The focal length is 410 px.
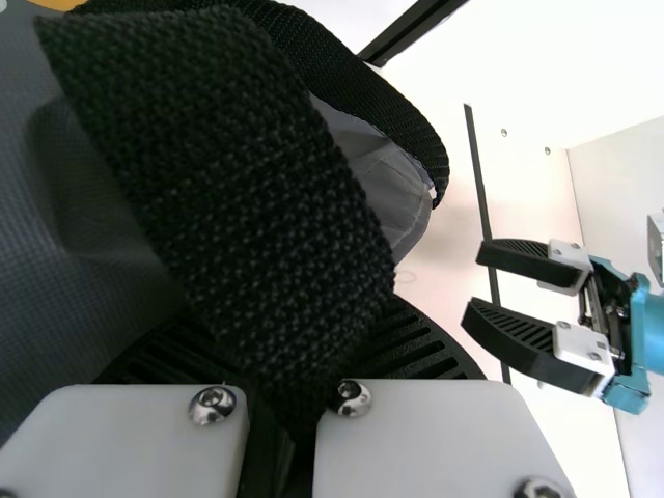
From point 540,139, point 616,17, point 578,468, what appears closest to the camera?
point 616,17

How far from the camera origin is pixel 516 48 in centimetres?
44.4

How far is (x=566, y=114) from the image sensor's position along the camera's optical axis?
600mm

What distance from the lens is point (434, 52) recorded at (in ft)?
1.45

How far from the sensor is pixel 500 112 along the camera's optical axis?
22.90 inches

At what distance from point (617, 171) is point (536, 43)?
34.9 centimetres

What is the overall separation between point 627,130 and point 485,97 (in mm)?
300

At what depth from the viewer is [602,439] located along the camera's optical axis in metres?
0.60

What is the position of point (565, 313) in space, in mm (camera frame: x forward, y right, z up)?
(609, 355, -108)

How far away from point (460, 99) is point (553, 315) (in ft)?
1.11

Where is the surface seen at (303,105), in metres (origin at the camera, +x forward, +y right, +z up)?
(0.073, -0.005, 0.025)

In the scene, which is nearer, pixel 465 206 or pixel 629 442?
pixel 465 206

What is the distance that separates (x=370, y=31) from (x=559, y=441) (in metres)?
0.56

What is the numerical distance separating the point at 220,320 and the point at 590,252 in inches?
30.07

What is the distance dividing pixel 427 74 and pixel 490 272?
256mm

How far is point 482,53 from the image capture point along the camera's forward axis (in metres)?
0.45

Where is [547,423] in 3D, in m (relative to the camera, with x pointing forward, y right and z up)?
(0.521, 0.280, -0.236)

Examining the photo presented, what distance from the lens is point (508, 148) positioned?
599 millimetres

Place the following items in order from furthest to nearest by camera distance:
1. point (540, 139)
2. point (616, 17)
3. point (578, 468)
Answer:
point (540, 139) → point (578, 468) → point (616, 17)

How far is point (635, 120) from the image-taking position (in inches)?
24.92

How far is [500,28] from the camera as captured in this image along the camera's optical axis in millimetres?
410

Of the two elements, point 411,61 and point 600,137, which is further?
point 600,137

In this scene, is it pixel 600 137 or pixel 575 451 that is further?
pixel 600 137
